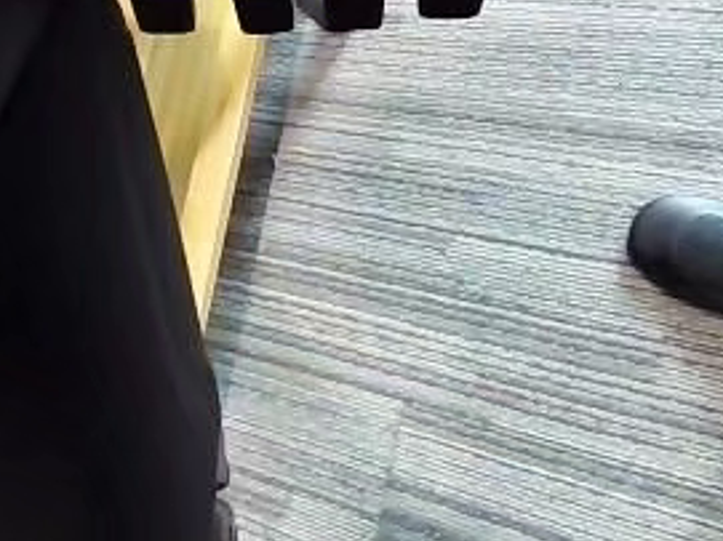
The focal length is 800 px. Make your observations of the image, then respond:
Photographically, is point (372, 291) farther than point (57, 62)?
Yes

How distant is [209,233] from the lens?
1.856 ft

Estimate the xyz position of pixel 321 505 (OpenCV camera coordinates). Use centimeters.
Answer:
(-3.1, 17.3, 63.1)

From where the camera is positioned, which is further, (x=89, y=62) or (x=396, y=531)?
(x=396, y=531)

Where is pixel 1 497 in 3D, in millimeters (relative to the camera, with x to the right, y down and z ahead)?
(-22, 14, 50)

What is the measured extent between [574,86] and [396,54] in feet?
0.444

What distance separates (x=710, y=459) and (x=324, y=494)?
0.262 metres

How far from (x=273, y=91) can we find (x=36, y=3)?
623 millimetres

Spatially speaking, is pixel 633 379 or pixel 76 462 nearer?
pixel 76 462

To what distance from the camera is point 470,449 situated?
1.964 feet

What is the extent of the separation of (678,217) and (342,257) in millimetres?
236

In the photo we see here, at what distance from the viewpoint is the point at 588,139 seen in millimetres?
577

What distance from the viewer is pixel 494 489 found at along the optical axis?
1.946 ft

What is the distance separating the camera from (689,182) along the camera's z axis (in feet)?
1.830

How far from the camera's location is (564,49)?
1.908ft

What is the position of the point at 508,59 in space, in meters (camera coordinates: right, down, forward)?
(0.110, -0.157, 0.594)

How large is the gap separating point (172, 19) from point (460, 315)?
49.8 centimetres

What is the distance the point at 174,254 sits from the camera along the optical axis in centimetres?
6.0

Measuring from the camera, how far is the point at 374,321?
2.036 feet

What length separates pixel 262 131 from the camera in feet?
2.147

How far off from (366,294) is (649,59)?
0.262 m
